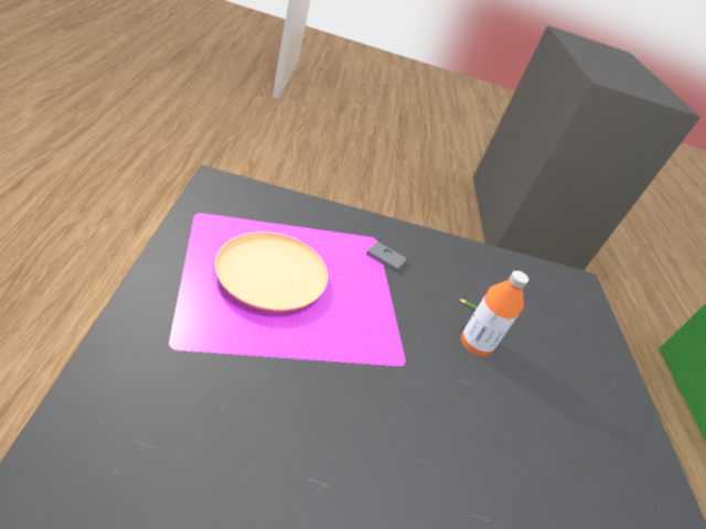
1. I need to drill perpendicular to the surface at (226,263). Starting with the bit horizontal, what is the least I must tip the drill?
67°.
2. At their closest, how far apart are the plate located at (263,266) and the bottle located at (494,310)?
29.1 centimetres.
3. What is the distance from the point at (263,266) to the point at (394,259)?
29.6 centimetres.
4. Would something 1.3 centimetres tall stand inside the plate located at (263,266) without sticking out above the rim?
Yep.
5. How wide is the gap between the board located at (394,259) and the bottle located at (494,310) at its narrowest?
19.6 centimetres.
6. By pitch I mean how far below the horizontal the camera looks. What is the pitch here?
39°.
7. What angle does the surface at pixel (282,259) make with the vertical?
89°.
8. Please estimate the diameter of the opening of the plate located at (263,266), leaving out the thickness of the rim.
21.6 centimetres.
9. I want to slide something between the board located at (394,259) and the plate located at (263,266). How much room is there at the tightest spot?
13.1 centimetres.
